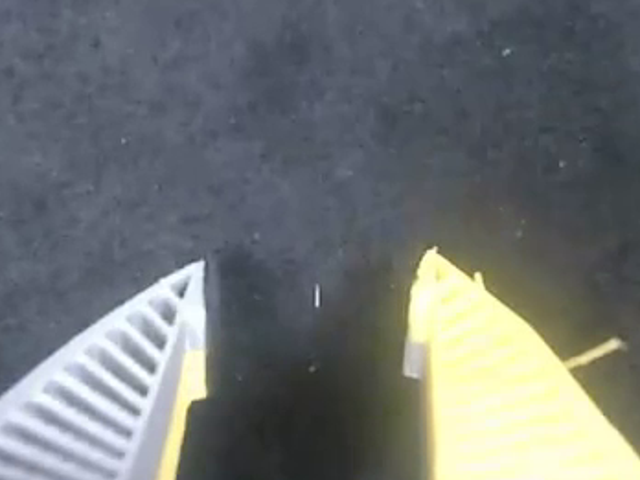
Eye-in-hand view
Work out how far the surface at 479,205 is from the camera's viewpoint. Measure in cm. around 13.1 cm
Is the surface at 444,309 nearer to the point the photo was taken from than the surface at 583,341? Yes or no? yes
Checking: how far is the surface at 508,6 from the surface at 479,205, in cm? around 3.1 cm
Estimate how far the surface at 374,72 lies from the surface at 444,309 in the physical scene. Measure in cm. around 3.6 cm
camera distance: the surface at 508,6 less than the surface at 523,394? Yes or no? no
